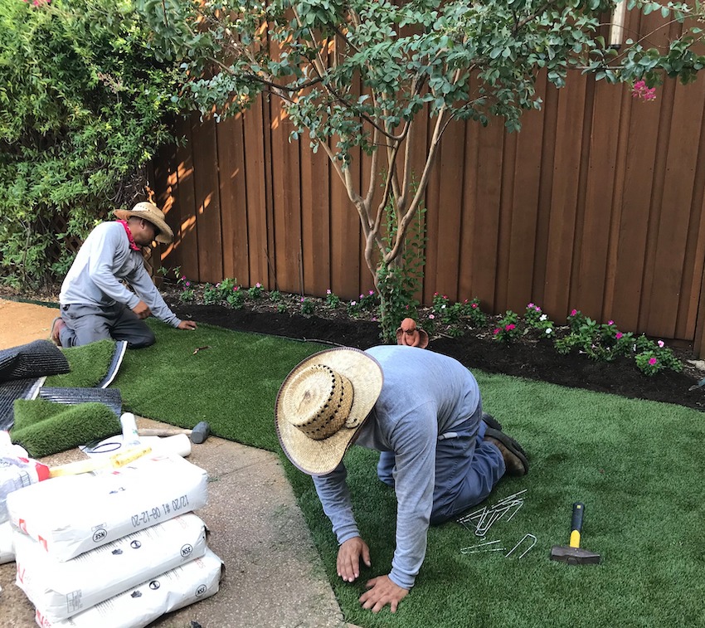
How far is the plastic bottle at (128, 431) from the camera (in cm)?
312.7
